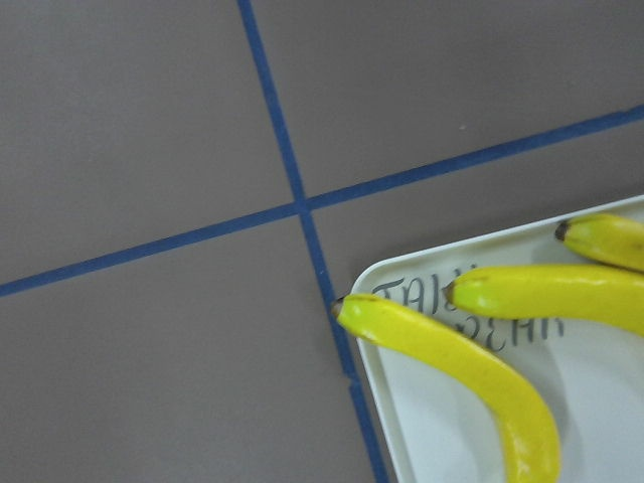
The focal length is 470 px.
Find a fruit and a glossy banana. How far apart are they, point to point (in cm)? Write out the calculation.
Fruit: at (602, 236), depth ≈ 30.0 cm
Glossy banana: at (605, 294), depth ≈ 29.7 cm
Difference across the image ≈ 3.7 cm
Depth difference = 30.0 − 29.7 = 0.3 cm
Straight-line distance = √(difference across the image² + depth difference²) = √(3.7² + 0.3²) = 3.7 cm
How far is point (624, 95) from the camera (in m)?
0.321
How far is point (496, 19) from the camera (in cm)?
33.0
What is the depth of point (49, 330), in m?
0.383
